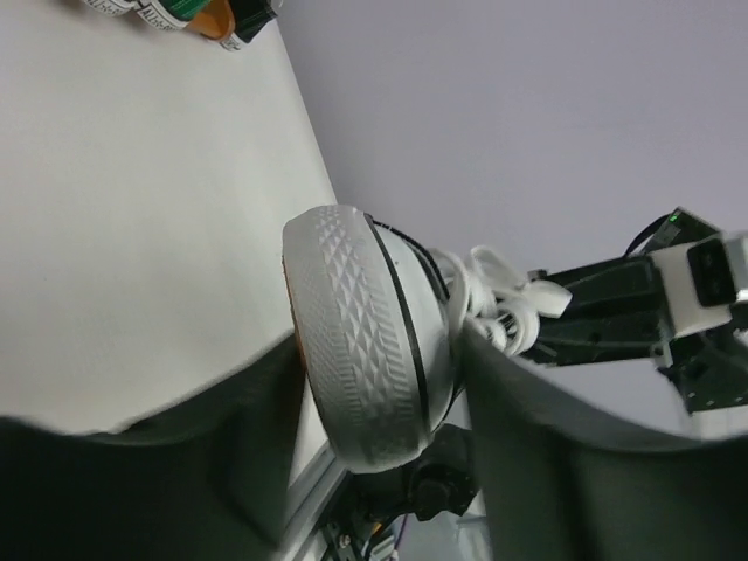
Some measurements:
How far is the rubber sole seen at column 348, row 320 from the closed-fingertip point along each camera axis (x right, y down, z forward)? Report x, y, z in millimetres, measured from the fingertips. -8, -10, -40
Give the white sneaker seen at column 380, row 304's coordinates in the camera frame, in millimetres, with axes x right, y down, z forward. 0, 6, 111
